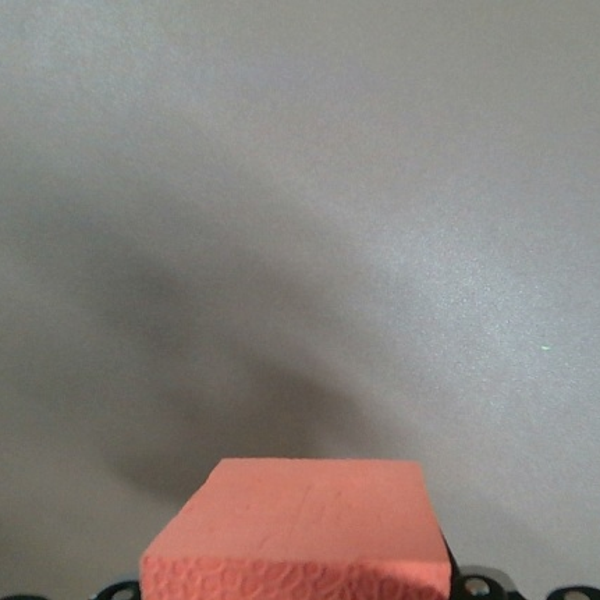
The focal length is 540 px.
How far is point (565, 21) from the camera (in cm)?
21.6
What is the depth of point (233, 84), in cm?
22.1
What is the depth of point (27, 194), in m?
0.226
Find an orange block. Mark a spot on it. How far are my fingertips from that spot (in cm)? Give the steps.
Where the fingertips would meet: at (315, 532), depth ≈ 16.4 cm
Orange block: at (297, 563), depth ≈ 9.9 cm
Ahead = object depth − fingertip depth = 9.9 − 16.4 = -6.5 cm
Right of the fingertips ≈ 0.1 cm
Down from the fingertips ≈ -1.8 cm
Straight-line distance = √(ahead² + right² + down²) = √((-6.5)² + 0.1² + (-1.8)²) = 6.7 cm
